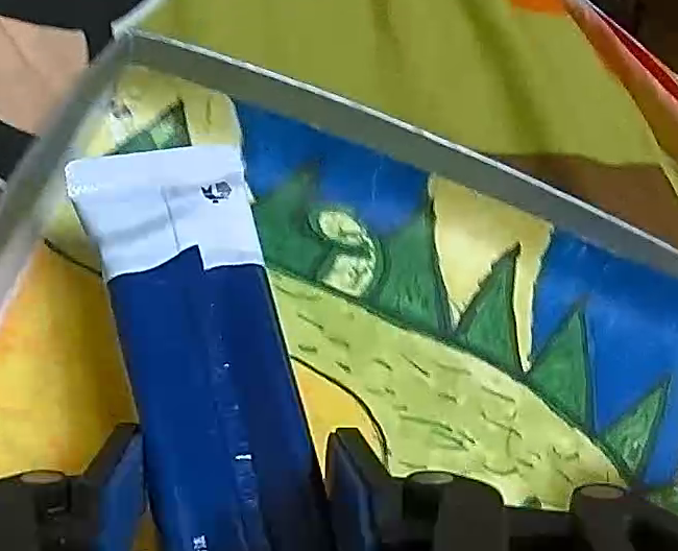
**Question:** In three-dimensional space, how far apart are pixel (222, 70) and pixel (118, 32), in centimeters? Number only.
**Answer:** 4.0

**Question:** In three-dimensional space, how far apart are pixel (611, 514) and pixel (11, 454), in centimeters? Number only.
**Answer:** 14.7

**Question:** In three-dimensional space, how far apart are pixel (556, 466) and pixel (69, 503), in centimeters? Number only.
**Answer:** 18.9

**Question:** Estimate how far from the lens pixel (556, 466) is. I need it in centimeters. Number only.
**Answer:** 25.1

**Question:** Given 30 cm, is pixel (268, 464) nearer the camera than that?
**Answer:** yep

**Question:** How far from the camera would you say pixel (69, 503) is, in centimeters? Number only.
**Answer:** 10.2

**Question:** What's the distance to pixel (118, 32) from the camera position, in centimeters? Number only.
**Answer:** 25.9

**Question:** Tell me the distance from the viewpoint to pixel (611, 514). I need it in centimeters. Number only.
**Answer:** 9.2

